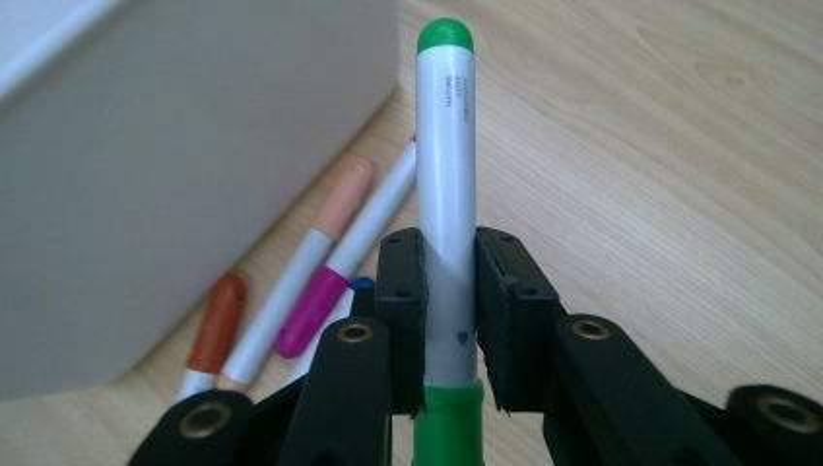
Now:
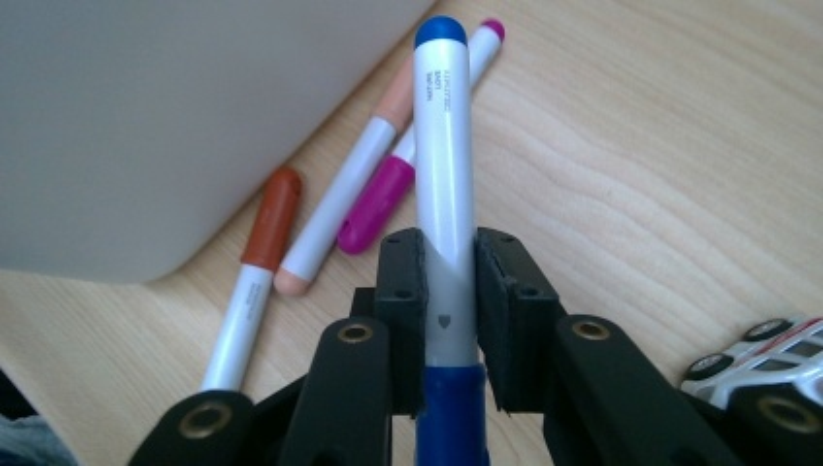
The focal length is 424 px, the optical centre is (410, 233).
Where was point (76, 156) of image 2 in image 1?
[18, 324]
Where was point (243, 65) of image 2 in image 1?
[176, 220]
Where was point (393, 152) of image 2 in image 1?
[327, 262]
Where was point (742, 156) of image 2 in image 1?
[645, 263]
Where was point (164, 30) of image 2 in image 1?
[94, 223]
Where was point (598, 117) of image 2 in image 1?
[519, 224]
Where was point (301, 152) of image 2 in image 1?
[248, 256]
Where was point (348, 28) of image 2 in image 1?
[281, 163]
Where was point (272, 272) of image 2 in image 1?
[214, 376]
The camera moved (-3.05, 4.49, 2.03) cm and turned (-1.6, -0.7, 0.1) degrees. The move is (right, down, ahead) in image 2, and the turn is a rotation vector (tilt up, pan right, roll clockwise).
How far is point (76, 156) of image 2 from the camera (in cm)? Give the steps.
Same point in image 1: (18, 324)
Lens distortion: small
Without the rotation = (18, 324) rotated by (1.6, 0.7, -0.1) degrees = (30, 311)
Parallax in y = 311 - 156 = 155 px
Pixels from centre = 311 - 233 = 78 px
Depth = (focal length * move down - pixels from centre * move ahead) / parallax = (424 * 4.49 - 78 * 2.03) / 155 = (1903.76 - 158.34) / 155 = 1745.42 / 155 = 11.3 cm
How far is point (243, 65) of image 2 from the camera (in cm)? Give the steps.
Same point in image 1: (176, 220)
Lens distortion: small
Without the rotation = (176, 220) rotated by (1.6, 0.7, -0.1) degrees = (182, 209)
Parallax in y = 209 - 65 = 144 px
Pixels from centre = 209 - 233 = -24 px
Depth = (focal length * move down - pixels from centre * move ahead) / parallax = (424 * 4.49 - (-24) * 2.03) / 144 = (1903.76 - (-48.72)) / 144 = 1952.48 / 144 = 13.6 cm
